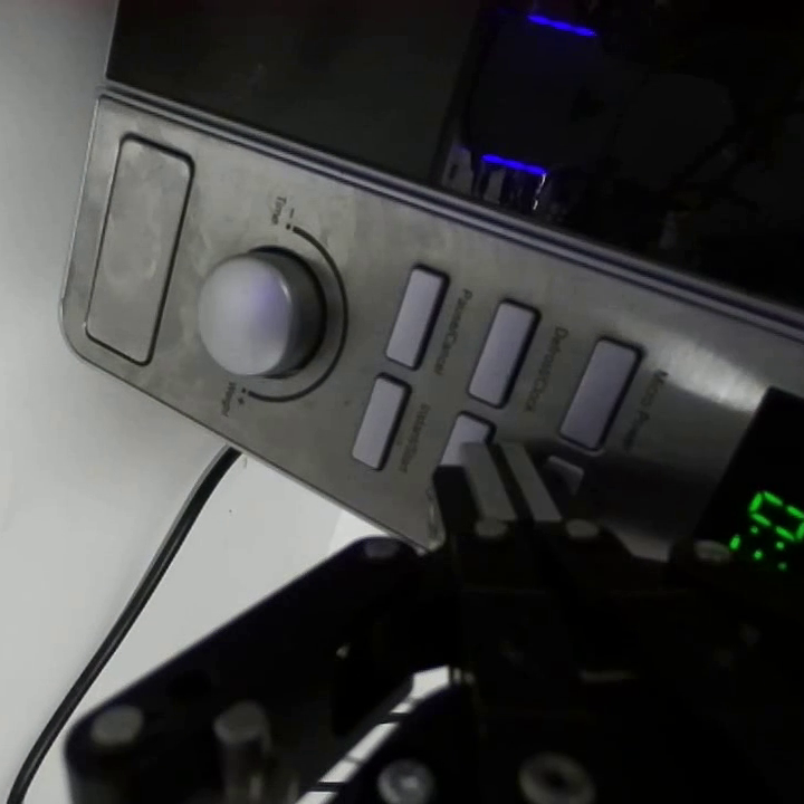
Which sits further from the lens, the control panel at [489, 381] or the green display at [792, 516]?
Looks like the control panel.
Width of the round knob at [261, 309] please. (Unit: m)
Maybe 0.032 meters.
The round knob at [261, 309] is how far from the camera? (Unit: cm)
About 18.1 centimeters.
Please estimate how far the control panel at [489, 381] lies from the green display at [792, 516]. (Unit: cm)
Best guess: 6.3 centimeters.
